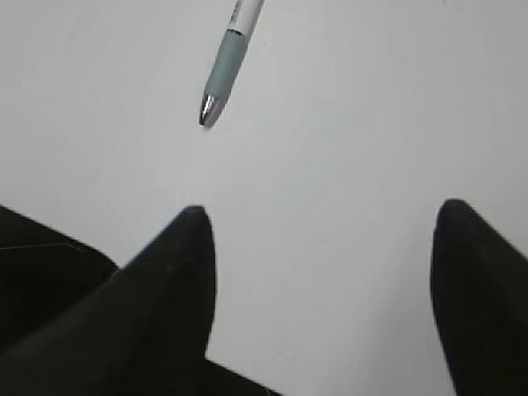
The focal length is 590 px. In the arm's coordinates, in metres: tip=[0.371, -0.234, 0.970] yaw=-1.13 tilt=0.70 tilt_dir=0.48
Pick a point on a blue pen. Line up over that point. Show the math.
Blue pen: pixel (243, 7)
Where the gripper would land: (330, 273)
Gap right in the image ≈ -0.047 m
Gap up in the image ≈ 0.143 m
Image right, in the arm's axes = (cos(yaw), sin(yaw)) = (cos(-1.13), sin(-1.13)) = (0.427, -0.904)
Image up, in the arm's axes = (-sin(yaw), cos(yaw)) = (0.904, 0.427)
Move = gap right × image right + gap up × image up = -0.047 × (0.427, -0.904) + 0.143 × (0.904, 0.427) = (0.109, 0.104) m
New position = tip + move = (0.371, -0.234) + (0.109, 0.104) = (0.480, -0.130) m
Distance to move = √(0.109² + 0.104²) = 0.151 m
Lined up before moving (within 0.02 m)? 0.151 ≥ 0.02, so no
